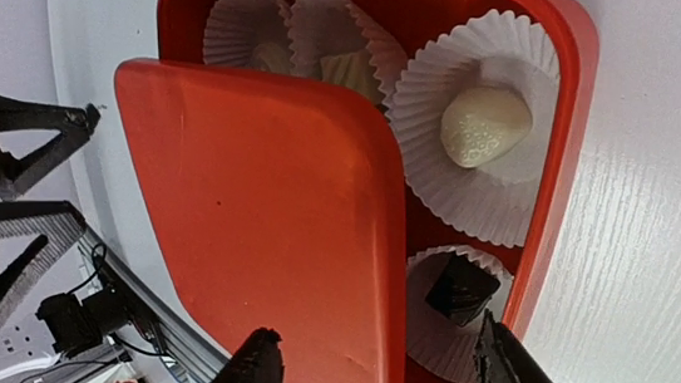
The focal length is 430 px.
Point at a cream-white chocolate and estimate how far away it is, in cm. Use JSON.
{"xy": [484, 127], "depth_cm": 15.6}
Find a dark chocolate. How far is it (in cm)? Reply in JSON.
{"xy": [459, 289], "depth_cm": 18.3}
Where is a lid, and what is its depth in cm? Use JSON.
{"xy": [263, 230], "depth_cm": 15.4}
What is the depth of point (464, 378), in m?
0.188
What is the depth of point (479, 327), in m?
0.185
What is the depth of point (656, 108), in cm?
12.9
